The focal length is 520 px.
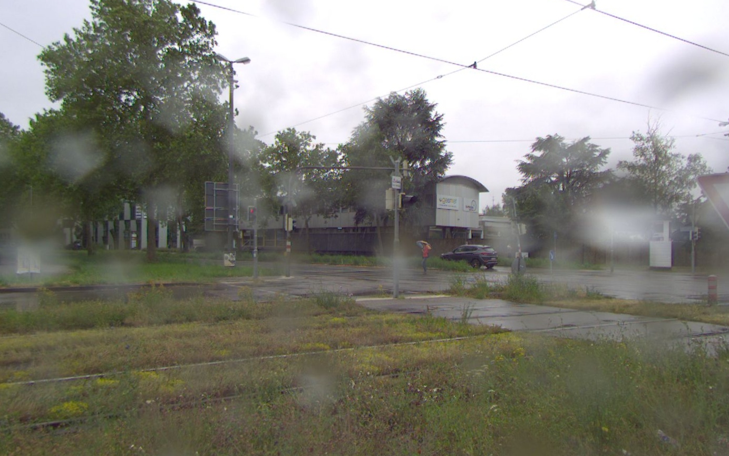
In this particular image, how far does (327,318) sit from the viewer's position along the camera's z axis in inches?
378

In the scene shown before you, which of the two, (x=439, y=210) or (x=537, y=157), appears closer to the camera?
(x=439, y=210)

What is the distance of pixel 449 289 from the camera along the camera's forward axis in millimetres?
15658

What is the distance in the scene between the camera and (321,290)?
1162 cm

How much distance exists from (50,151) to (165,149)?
7.27 m

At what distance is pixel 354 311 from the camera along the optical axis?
10372 millimetres

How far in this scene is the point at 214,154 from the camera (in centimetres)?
3155

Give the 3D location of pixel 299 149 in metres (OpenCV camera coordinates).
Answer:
(-7.51, -8.61, 59.11)

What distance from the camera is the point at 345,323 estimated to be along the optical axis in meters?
8.80

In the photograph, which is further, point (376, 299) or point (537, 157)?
point (537, 157)

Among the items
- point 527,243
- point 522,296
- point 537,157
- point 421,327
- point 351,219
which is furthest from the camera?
point 537,157

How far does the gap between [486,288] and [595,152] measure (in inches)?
427

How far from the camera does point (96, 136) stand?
3043 cm

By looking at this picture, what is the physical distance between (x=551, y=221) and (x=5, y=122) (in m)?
66.3

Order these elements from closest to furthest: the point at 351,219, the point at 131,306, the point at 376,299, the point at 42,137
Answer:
the point at 131,306
the point at 376,299
the point at 42,137
the point at 351,219

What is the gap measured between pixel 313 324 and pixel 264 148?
163 ft

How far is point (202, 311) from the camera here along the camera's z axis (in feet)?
32.8

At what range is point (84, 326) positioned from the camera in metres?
8.03

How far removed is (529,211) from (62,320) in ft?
165

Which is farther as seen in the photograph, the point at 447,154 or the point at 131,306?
the point at 447,154

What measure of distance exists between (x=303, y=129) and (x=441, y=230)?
66.2 ft

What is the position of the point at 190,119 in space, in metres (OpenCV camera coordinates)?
(-10.92, -6.49, 32.00)

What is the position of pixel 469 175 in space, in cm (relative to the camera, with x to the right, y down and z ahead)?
(1281, -618, 6456)
